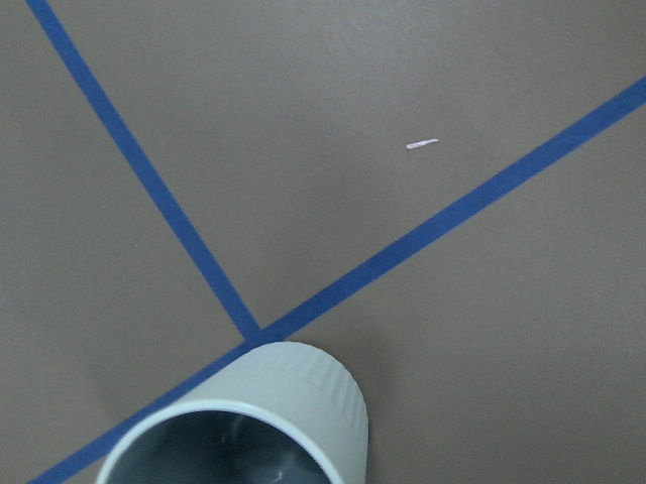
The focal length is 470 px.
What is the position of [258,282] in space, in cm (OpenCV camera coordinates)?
(-3.2, 2.1, 22.7)

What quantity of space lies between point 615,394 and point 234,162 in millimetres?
203

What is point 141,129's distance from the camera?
236 mm

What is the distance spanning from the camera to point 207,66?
23.1 centimetres

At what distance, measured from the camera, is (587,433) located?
0.206 metres

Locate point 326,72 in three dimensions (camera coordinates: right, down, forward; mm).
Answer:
(1, -80, 223)

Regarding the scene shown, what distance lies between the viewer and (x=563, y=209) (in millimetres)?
208

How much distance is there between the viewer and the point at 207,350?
23.1 centimetres

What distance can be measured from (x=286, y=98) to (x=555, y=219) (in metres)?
0.136

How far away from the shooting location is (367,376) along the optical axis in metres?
0.220

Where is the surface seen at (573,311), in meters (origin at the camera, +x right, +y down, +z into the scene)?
(0.111, 0.031, 0.207)

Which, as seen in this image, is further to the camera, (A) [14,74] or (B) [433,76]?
(A) [14,74]

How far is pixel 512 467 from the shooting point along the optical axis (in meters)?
0.211

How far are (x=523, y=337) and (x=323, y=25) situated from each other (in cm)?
17.2

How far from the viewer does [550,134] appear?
0.683 feet

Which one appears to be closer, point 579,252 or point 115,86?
point 579,252

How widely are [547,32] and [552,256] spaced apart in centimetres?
10.0

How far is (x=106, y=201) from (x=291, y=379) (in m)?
0.141

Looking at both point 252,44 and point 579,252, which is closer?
point 579,252

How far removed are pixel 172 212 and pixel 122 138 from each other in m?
0.046

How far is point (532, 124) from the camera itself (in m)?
0.209
